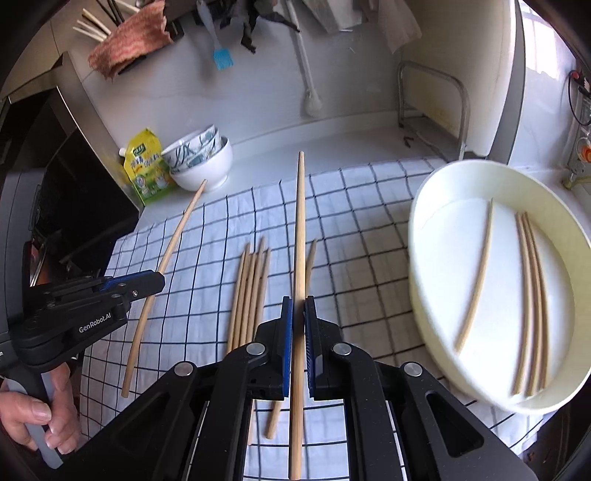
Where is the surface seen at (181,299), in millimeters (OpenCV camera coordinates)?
(-163, 67, 288)

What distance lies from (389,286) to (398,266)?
0.03 meters

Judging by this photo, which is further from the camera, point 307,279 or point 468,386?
point 307,279

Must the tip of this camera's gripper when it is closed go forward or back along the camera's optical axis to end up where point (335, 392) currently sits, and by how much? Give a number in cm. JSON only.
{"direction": "back", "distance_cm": 6.3}

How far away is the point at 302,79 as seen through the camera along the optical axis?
36.1 cm

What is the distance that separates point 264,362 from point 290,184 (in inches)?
11.74

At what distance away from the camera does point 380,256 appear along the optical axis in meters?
0.26

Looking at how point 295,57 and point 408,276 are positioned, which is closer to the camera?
point 408,276

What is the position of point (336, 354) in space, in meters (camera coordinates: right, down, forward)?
(0.014, 0.037, 0.076)

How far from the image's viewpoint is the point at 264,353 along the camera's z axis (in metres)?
0.08

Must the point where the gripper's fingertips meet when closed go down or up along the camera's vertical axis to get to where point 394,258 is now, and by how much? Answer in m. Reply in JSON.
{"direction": "up", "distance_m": 0.030}

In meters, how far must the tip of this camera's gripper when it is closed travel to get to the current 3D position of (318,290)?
0.12

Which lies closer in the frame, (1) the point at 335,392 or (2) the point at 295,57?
(1) the point at 335,392

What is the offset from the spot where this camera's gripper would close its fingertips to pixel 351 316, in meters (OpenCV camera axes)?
(0.056, 0.031, 0.095)

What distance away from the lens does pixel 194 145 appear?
329 millimetres

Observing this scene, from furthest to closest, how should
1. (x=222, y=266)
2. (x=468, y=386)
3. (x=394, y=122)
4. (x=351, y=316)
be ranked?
(x=394, y=122)
(x=222, y=266)
(x=351, y=316)
(x=468, y=386)

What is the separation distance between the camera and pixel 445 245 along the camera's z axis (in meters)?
0.21

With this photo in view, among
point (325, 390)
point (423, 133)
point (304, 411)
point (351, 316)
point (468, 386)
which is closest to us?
point (325, 390)

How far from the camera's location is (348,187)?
32.0 cm

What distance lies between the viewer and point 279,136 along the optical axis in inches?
17.87

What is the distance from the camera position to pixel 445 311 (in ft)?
0.58

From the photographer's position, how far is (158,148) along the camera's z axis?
41.7 cm

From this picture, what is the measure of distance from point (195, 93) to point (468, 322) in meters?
0.57

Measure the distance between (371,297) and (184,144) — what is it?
36.3 centimetres

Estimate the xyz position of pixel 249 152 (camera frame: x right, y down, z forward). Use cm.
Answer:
(-10.7, -22.6, 47.4)

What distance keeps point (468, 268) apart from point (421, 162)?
188mm

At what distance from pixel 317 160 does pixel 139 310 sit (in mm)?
414
